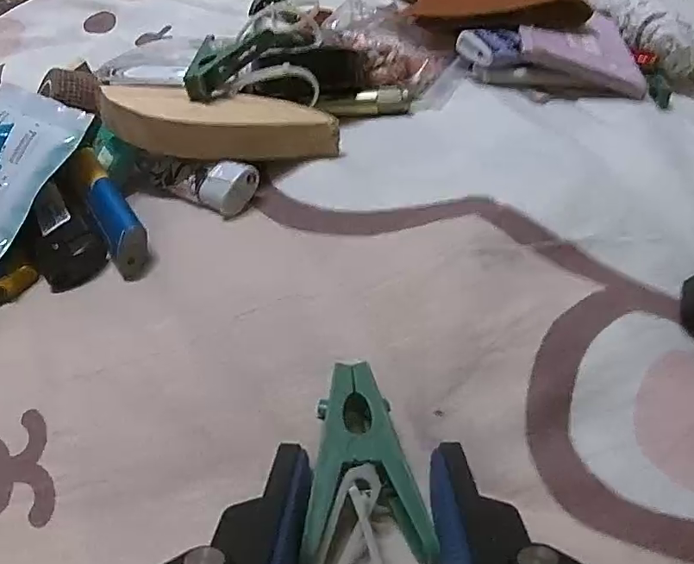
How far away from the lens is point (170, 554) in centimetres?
10.2

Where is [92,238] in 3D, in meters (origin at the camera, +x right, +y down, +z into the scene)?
(-0.090, -0.017, 0.172)

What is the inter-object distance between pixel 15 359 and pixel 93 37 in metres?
0.276

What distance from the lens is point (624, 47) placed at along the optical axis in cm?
24.3

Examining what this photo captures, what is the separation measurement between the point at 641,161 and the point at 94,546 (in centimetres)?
23.0

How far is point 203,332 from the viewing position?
14.7 centimetres

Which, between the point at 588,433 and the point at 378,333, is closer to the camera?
the point at 588,433

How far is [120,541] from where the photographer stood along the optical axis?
10.4cm

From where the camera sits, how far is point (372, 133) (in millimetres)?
211

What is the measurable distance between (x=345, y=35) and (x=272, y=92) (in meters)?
0.056

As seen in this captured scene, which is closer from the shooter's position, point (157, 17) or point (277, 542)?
point (277, 542)

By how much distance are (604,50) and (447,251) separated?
17.3 cm

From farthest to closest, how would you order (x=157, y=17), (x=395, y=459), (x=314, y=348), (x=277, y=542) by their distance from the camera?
(x=157, y=17)
(x=314, y=348)
(x=395, y=459)
(x=277, y=542)

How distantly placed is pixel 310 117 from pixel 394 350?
10.1 centimetres

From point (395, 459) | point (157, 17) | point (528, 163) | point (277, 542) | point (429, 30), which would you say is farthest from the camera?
point (157, 17)

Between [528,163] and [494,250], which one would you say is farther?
[528,163]

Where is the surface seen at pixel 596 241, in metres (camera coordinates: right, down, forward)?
(0.081, -0.015, 0.159)

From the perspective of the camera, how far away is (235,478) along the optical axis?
115mm

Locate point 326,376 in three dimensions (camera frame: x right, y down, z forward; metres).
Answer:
(-0.005, 0.024, 0.132)

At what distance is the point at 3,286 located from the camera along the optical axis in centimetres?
16.8

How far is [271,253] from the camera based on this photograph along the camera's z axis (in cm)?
16.5

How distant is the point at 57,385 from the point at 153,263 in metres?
0.053

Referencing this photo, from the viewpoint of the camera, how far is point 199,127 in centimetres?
17.5
